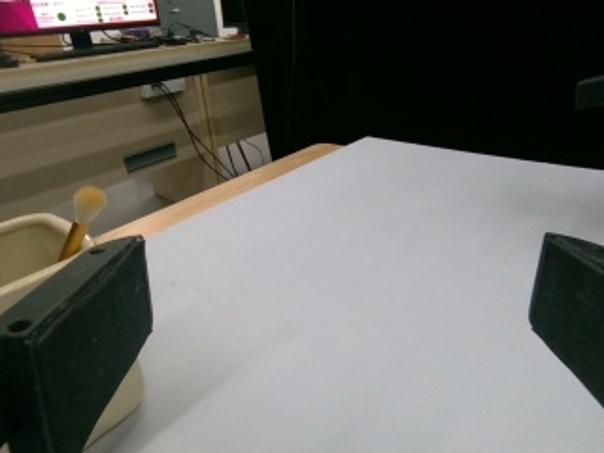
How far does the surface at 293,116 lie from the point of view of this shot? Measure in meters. About 1.54 metres
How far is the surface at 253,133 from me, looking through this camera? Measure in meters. About 1.91 metres
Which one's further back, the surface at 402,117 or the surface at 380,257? The surface at 402,117
